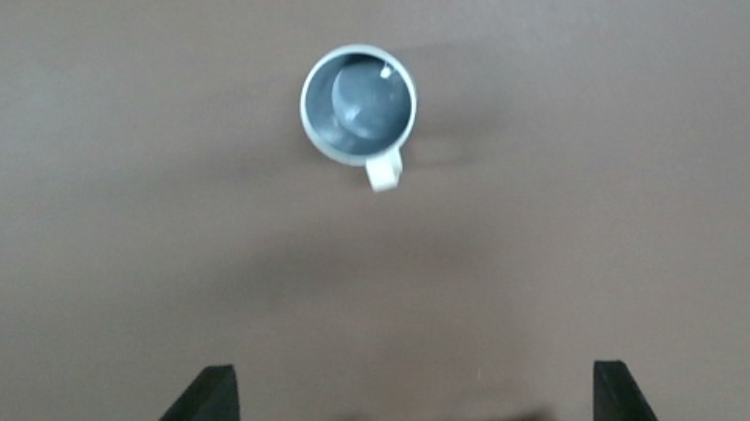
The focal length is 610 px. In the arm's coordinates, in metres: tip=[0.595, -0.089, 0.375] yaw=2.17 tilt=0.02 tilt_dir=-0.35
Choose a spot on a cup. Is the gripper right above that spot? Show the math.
Cup: at (360, 95)
Spot straight below the gripper: (446, 167)
Error right in the image ≈ -0.073 m
Error up in the image ≈ 0.063 m
Image right, in the arm's axes = (cos(yaw), sin(yaw)) = (cos(2.17), sin(2.17)) = (-0.564, 0.826)
Image up, in the arm's axes = (-sin(yaw), cos(yaw)) = (-0.826, -0.564)
Move = error right × image right + error up × image up = -0.073 × (-0.564, 0.826) + 0.063 × (-0.826, -0.564) = (-0.011, -0.096) m
Target = tip + move = (0.595, -0.089) + (-0.011, -0.096) = (0.584, -0.185) m
Distance to move = √((-0.011)² + (-0.096)²) = 0.097 m
Lined up (within 0.02 m)? 0.097 ≥ 0.02, so no
